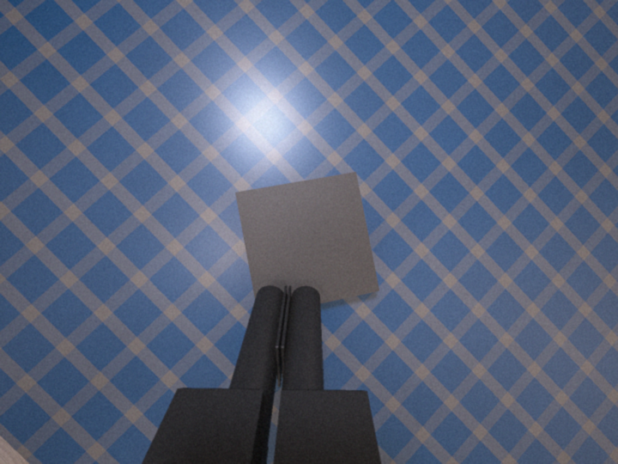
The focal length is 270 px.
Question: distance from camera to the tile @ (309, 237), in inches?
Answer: 6 inches or so.

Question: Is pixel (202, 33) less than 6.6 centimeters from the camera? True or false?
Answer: false

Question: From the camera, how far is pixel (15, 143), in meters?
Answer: 0.14 meters.

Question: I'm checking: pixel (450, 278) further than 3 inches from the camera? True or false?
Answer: true

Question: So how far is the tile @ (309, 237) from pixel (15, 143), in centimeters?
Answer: 16 centimeters

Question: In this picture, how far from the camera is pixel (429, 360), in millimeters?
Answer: About 157 millimeters from the camera.

